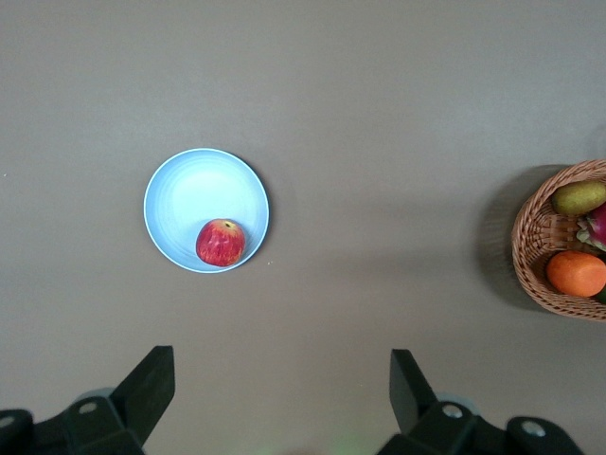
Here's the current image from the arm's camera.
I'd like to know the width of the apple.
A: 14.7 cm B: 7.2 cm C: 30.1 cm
B
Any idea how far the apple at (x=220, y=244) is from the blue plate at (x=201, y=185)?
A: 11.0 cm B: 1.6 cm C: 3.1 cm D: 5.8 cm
A
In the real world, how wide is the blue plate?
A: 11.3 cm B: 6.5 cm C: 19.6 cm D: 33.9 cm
C
